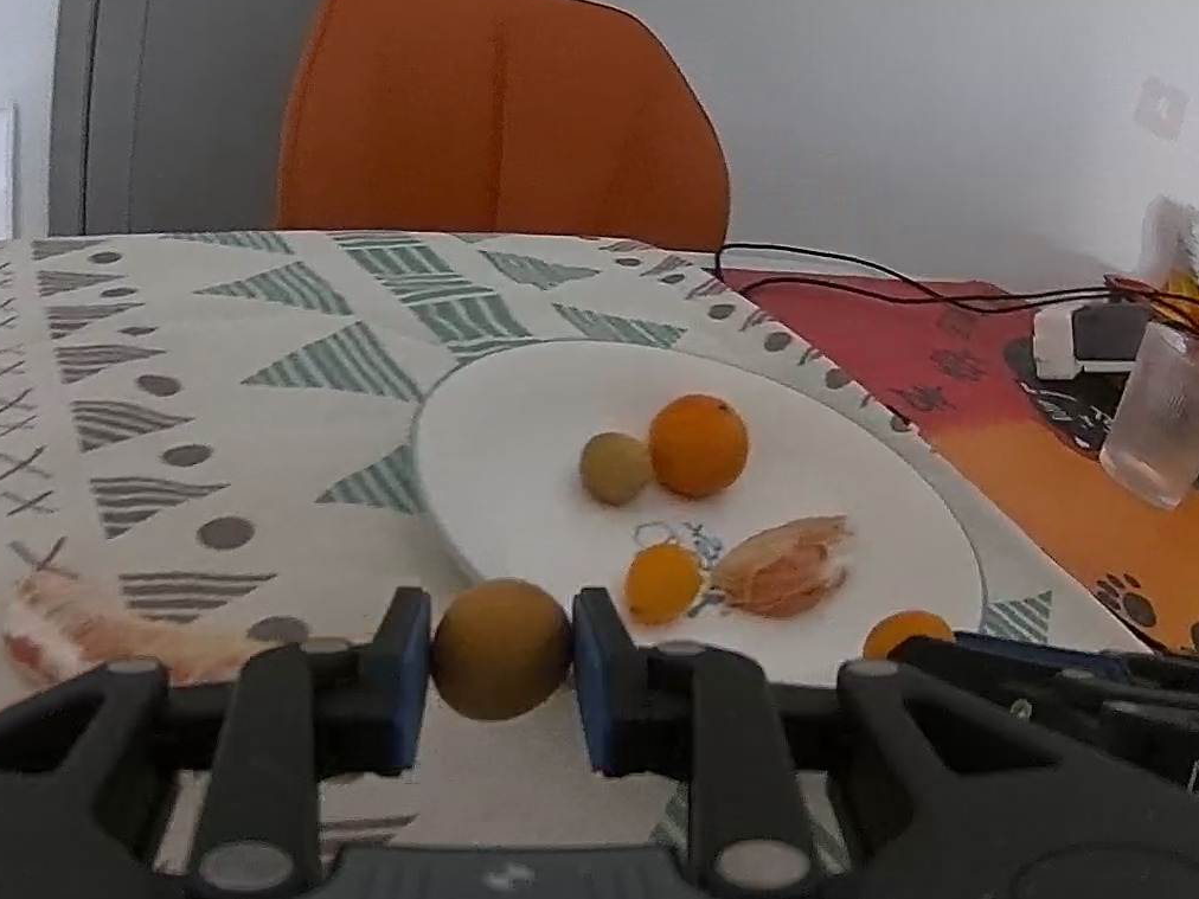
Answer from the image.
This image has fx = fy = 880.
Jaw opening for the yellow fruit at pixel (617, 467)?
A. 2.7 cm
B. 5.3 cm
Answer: A
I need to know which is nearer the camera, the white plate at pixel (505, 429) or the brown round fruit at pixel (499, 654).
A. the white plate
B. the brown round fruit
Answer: B
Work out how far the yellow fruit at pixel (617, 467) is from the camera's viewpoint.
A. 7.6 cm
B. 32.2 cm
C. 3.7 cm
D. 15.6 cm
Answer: B
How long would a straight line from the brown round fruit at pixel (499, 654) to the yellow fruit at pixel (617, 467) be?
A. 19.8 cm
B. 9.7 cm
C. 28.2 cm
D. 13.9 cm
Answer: A
